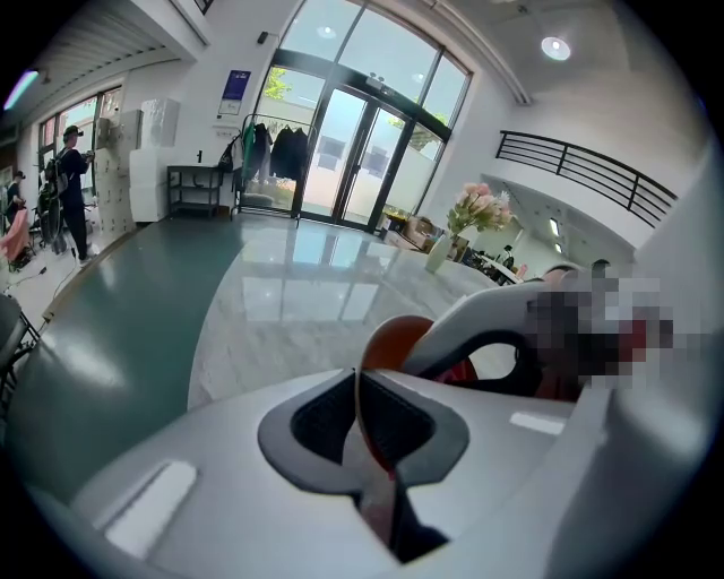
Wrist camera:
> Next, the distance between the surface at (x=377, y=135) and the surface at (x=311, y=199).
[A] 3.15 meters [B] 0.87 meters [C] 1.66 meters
C
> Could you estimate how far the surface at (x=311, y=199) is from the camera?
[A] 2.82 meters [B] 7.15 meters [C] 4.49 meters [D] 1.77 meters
A
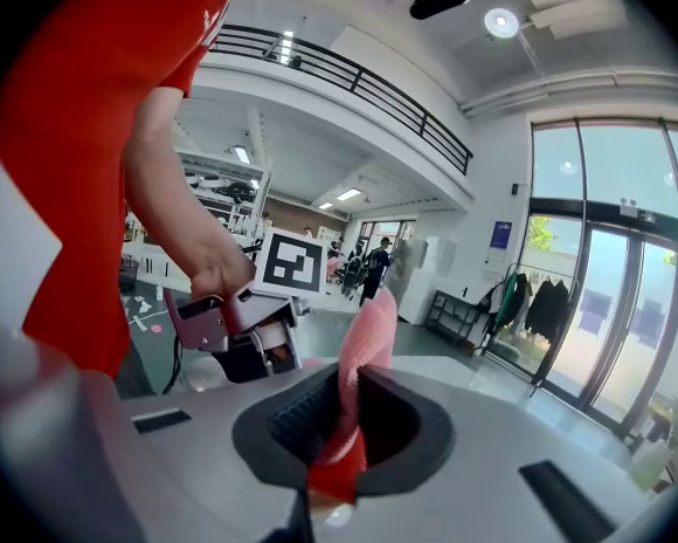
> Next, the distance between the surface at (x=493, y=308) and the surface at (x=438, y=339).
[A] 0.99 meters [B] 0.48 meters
A
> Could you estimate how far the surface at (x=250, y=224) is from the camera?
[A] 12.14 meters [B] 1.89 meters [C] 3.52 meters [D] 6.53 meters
B
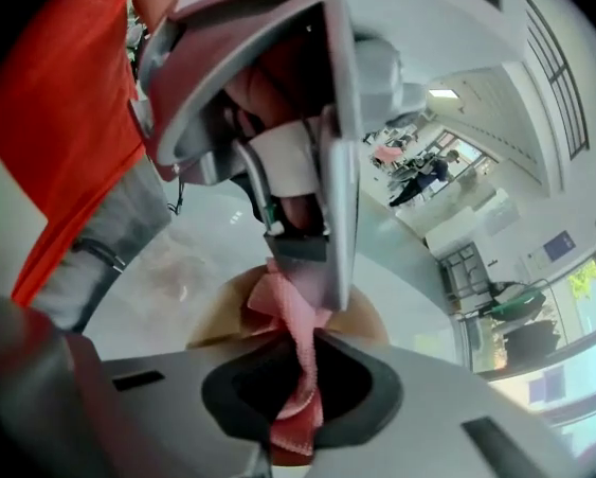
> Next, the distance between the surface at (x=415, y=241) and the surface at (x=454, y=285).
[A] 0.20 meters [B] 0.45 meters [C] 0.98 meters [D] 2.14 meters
C
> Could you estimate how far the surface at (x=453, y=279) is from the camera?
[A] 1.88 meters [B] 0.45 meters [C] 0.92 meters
A
